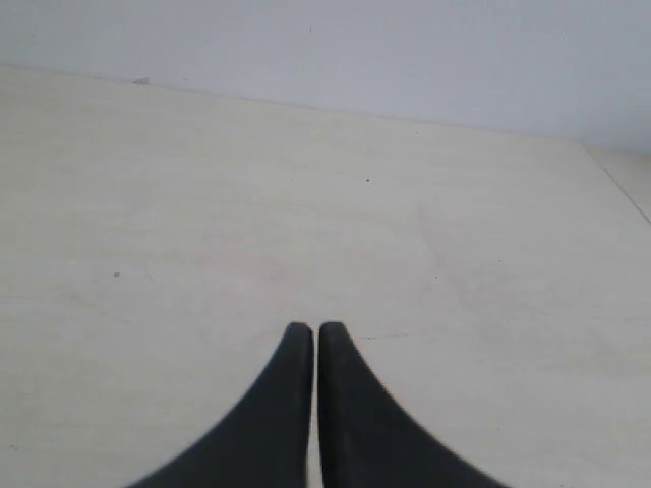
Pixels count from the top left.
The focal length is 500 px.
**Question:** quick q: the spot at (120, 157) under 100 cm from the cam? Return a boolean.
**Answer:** true

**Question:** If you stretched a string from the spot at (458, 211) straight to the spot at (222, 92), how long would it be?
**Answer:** Somewhere around 35.6 cm.

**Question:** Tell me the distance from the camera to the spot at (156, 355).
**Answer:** 32.3 cm.

